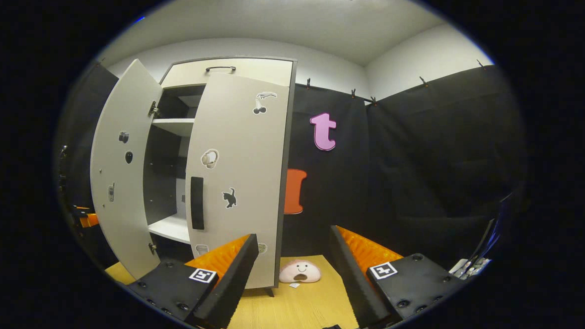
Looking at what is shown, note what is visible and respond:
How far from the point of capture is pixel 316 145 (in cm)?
96.3

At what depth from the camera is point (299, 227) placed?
0.887 m

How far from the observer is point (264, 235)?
408 millimetres

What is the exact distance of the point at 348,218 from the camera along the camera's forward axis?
37.24 inches

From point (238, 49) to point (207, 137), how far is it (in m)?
1.539

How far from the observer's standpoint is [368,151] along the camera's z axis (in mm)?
1032

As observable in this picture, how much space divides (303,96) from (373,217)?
107.3cm

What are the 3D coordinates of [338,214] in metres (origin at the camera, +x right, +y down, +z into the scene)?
(0.296, 0.365, 0.937)

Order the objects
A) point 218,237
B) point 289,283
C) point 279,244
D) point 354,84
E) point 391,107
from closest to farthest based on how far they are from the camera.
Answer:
point 218,237, point 279,244, point 289,283, point 391,107, point 354,84

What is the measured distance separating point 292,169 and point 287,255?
0.629 m

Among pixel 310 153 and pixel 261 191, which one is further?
pixel 310 153

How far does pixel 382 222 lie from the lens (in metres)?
0.857

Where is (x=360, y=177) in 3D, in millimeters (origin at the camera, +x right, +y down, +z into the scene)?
(461, 102, 989)

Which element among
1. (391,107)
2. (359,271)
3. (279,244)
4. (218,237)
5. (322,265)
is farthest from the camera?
(391,107)

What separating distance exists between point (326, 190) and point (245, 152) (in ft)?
2.191

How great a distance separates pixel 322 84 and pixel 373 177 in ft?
3.455

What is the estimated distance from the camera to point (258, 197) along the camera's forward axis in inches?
16.12

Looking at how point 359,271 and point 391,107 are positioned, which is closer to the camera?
point 359,271

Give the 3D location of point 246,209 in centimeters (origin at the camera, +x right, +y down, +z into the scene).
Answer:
(-12.5, 13.9, 39.7)

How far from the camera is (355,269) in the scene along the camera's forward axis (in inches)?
2.69

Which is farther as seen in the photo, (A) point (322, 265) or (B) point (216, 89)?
(A) point (322, 265)

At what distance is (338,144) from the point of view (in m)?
0.997

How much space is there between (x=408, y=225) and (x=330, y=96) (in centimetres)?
113.3
